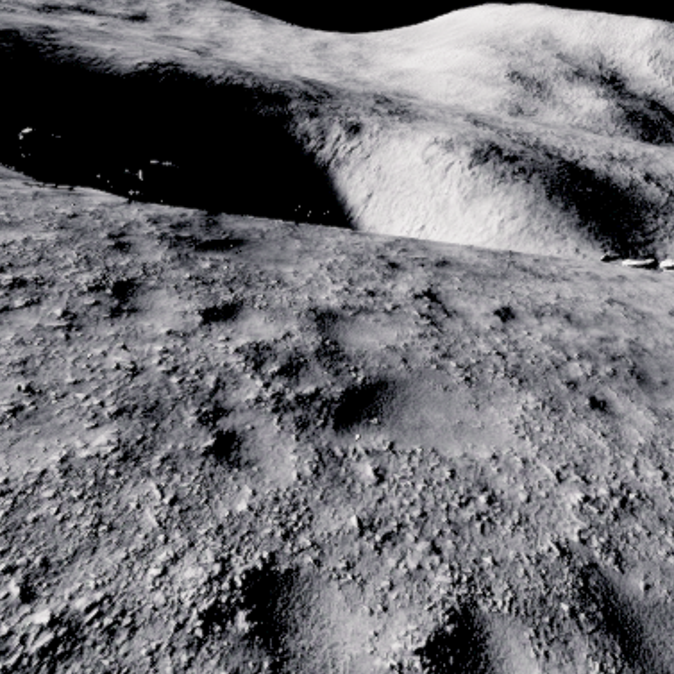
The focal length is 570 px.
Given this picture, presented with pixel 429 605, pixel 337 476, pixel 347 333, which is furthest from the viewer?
pixel 347 333

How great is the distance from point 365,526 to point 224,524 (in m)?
0.91

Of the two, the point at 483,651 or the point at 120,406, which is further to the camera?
the point at 120,406

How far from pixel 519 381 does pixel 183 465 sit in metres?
3.86

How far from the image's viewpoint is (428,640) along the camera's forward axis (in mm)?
2902

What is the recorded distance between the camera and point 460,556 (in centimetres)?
354

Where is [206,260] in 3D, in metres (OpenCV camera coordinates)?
(-1.67, -0.95, 7.44)

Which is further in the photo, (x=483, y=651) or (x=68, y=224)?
(x=68, y=224)

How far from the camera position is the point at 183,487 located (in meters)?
3.54

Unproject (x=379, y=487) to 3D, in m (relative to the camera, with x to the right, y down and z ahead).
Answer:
(0.31, 1.08, 4.00)

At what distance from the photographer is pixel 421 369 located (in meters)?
5.90

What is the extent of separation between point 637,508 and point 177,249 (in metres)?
5.94

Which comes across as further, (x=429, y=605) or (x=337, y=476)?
(x=337, y=476)

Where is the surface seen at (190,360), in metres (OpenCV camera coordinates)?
(-1.29, 0.22, 5.01)

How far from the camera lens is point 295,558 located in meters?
3.21

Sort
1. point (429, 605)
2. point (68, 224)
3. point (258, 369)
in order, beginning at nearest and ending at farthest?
point (429, 605) < point (258, 369) < point (68, 224)

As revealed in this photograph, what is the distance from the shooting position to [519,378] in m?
6.24

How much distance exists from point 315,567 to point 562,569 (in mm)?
1679

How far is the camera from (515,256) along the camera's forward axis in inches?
501

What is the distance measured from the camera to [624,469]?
4991 millimetres

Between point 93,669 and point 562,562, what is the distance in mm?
2913

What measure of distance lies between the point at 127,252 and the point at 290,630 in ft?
17.8

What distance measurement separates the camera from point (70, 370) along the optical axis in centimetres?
444
